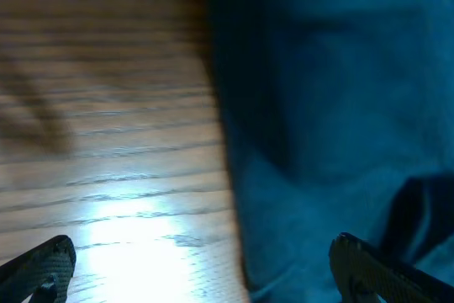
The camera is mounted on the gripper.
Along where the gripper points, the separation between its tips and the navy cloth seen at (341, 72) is 94 mm.
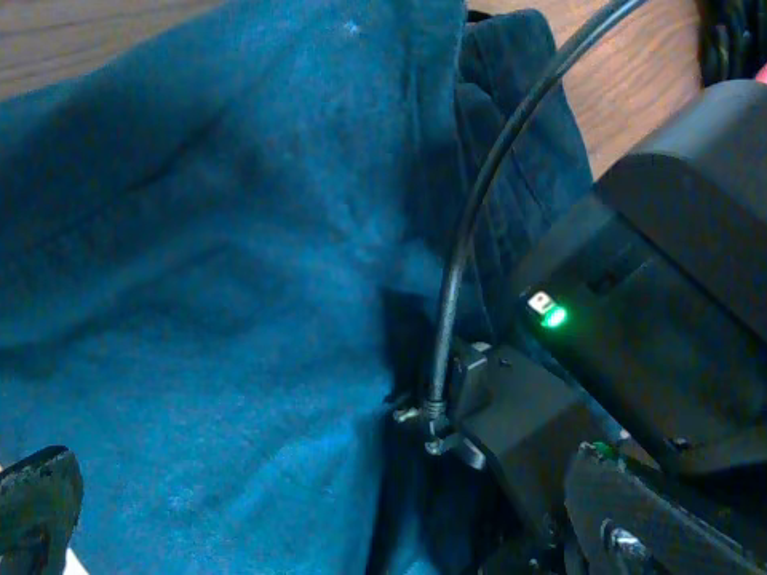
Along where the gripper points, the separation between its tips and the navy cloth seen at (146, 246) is 107 mm.
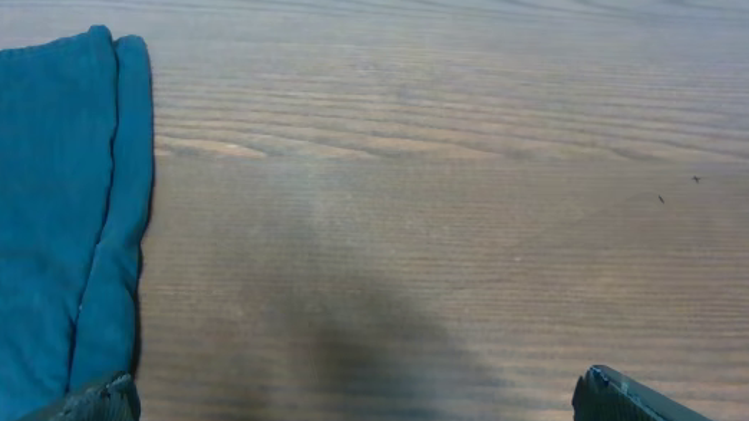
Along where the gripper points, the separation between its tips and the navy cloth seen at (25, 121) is 231 mm.
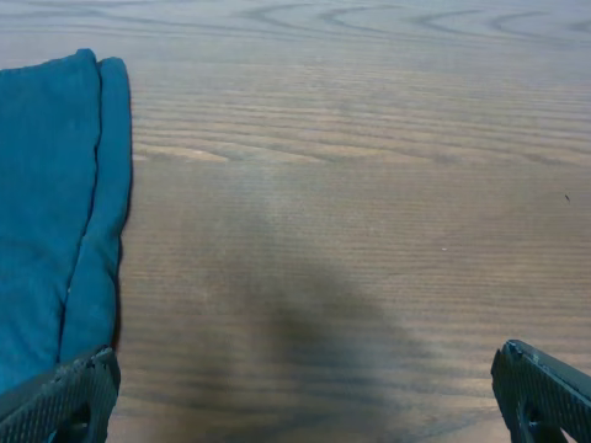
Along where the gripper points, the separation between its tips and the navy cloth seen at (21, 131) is 232 mm.
